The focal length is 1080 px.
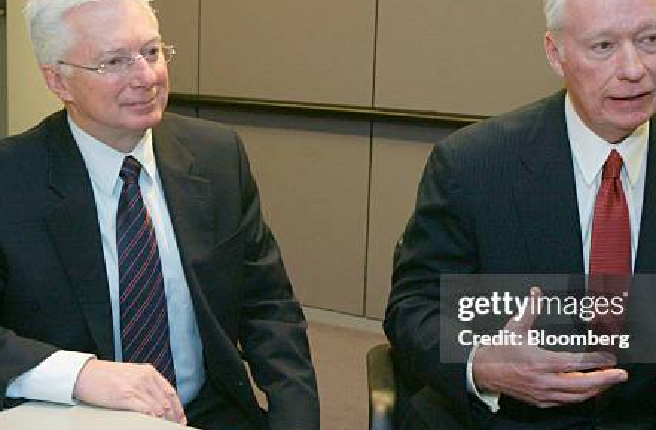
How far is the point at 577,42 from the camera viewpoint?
81.1 inches

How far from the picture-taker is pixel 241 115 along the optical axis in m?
5.40

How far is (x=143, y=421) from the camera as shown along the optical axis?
1717 mm

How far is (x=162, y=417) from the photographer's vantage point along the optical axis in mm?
1818

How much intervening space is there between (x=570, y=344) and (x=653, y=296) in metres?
0.18

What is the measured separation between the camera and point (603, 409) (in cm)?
204

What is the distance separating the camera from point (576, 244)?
2.05m

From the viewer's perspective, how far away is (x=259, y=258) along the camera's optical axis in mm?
2378

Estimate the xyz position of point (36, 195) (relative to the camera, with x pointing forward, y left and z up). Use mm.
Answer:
(2146, 575, 38)

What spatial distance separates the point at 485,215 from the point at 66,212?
82 centimetres

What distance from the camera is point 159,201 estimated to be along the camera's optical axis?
227cm

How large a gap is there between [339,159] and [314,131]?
0.20 metres

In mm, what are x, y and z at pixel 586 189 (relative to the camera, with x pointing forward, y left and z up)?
(2106, -508, 50)

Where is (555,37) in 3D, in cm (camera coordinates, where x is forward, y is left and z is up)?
(213, -45, 35)

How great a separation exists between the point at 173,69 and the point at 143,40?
346cm

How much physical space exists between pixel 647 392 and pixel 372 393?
0.52 m

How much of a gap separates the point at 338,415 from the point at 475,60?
1.65m

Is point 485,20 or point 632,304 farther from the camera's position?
point 485,20

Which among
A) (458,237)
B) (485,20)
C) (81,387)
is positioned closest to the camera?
(81,387)

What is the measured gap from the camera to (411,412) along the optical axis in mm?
2145

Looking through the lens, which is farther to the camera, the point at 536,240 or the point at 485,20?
the point at 485,20

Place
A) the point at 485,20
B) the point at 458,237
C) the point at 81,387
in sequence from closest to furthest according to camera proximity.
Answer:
the point at 81,387 < the point at 458,237 < the point at 485,20

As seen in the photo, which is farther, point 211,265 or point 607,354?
point 211,265
